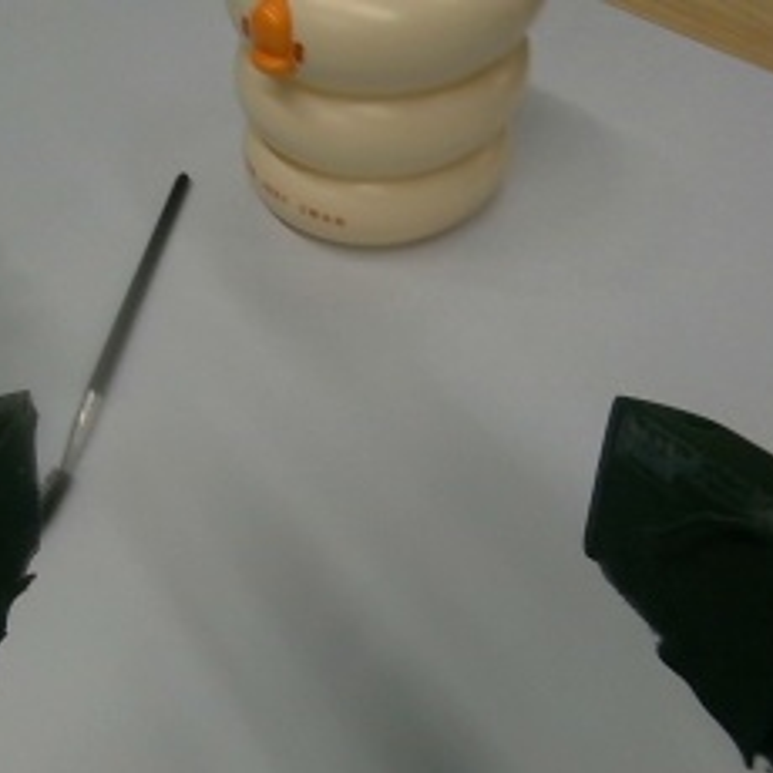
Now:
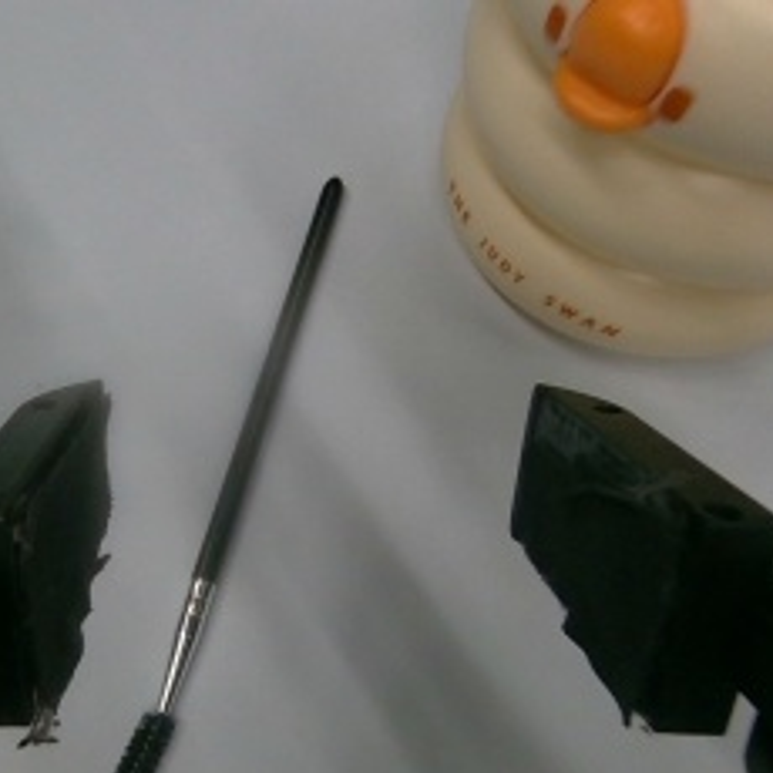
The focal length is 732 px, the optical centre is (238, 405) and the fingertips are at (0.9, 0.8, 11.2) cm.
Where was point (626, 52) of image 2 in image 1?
[272, 31]
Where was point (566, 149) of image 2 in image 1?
[276, 101]
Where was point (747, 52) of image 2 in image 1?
[317, 20]
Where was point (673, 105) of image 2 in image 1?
[297, 52]
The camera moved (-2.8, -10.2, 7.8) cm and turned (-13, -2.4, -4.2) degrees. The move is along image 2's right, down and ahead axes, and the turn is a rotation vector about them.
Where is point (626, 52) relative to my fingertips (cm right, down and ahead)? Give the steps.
Same point in image 1: (272, 31)
Lens distortion: small
Without the rotation = (272, 31) rotated by (13, 2.4, 4.2) degrees = (350, -207)
Disparity in x = 350 − 626 = -276 px
Pixels from centre = 350 − 238 = 112 px
Depth = (focal length × move right − pixels from centre × move ahead) / disparity = (732 × (-2.8) − 112 × 7.8) / (-276) = (-2049.6 − 873.6) / (-276) = -2923.2 / (-276) = 10.6 cm
Right of the camera = (x − centre x) × depth / focal length = (626 − 238) × 10.6 / 732 = 5.6 cm
Down from the camera = (y − centre y) × depth / focal length = (52 − 405) × 10.6 / 732 = -5.1 cm
From the fingertips = (right, down, depth) − fingertips = (5.6, -5.1, 10.6) − (0.9, 0.8, 11.2) = (4.7, -5.9, -0.6) cm
Between the fingers? no
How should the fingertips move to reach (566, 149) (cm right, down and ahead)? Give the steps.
Same point in image 1: (276, 101)
Lens distortion: small
Without the rotation = (276, 101) rotated by (13, 2.4, 4.2) degrees = (346, -114)
Disparity in y = -114 − 149 = -263 px
Pixels from centre = -114 − 405 = -519 px
Depth = (focal length × move down − pixels from centre × move ahead) / disparity = (732 × (-10.2) − (-519) × 7.8) / (-263) = (-7466.4 − (-4048.2)) / (-263) = -3418.2 / (-263) = 13.0 cm
Right of the camera = (x − centre x) × depth / focal length = (566 − 238) × 13.0 / 732 = 5.8 cm
Down from the camera = (y − centre y) × depth / focal length = (149 − 405) × 13.0 / 732 = -4.5 cm
From the fingertips = (right, down, depth) − fingertips = (5.8, -4.5, 13.0) − (0.9, 0.8, 11.2) = (4.9, -5.3, 1.8) cm
Between the fingers? no
